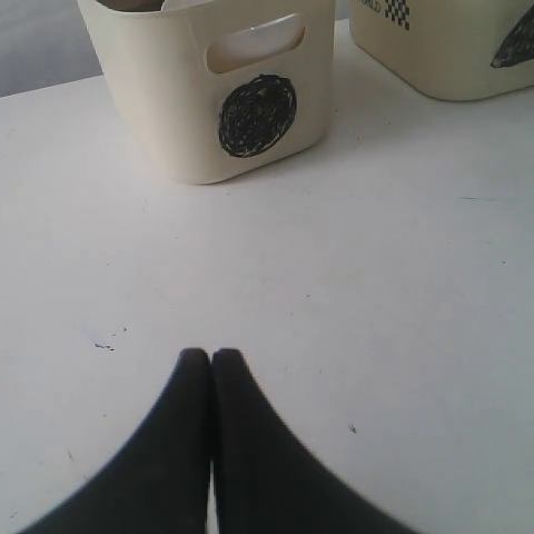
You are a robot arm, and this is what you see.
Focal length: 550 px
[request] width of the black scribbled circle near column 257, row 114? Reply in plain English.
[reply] The breadth of the black scribbled circle near column 257, row 114 is about 6.7 cm.
